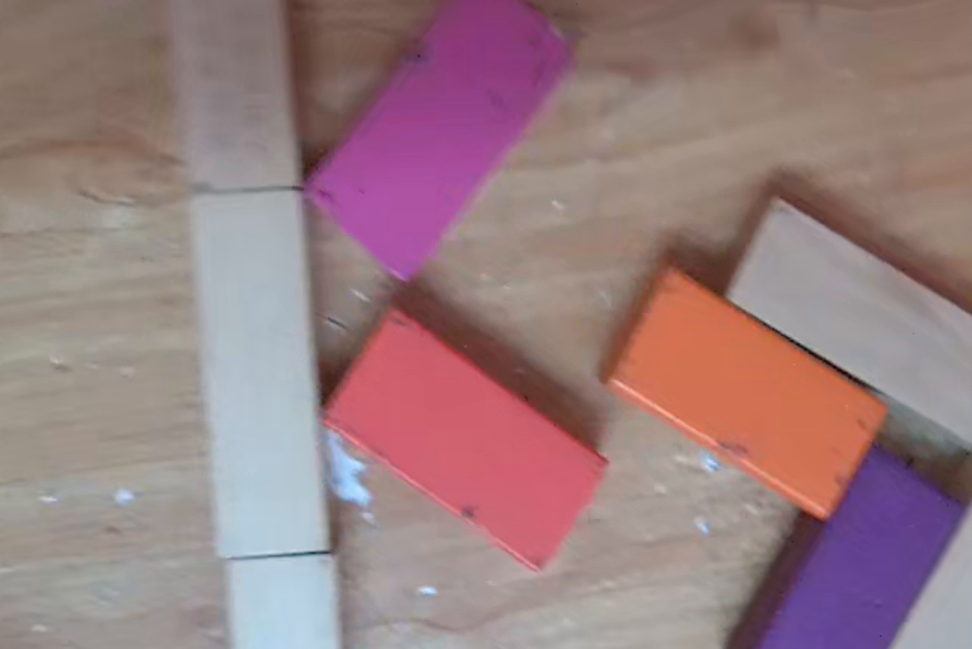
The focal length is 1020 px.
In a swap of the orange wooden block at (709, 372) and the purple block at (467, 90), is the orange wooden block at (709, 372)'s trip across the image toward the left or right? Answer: Left
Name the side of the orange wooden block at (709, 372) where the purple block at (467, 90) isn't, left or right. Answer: Right
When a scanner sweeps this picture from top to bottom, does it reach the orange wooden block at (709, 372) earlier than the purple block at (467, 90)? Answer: No
